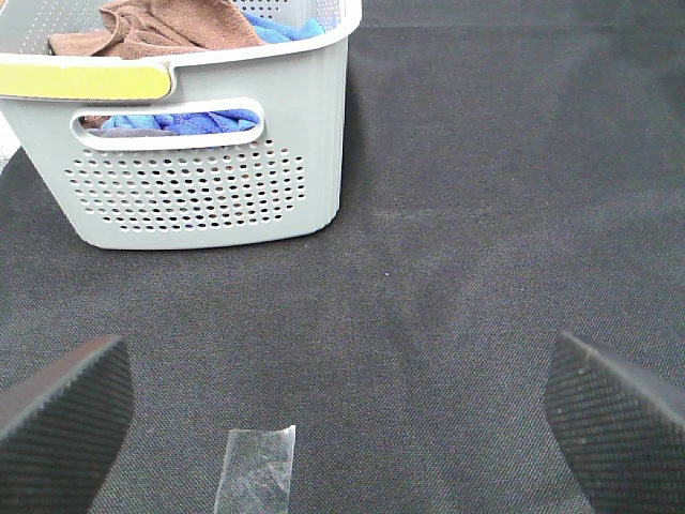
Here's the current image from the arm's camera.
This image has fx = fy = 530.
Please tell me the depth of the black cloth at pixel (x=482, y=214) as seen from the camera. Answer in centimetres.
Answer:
47.6cm
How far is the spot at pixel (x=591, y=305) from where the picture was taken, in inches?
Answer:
16.2in
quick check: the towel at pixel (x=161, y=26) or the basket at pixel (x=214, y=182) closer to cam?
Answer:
the basket
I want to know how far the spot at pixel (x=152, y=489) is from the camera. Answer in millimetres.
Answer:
326mm
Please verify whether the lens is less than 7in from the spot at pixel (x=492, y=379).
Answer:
no
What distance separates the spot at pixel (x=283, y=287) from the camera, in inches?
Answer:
16.7in
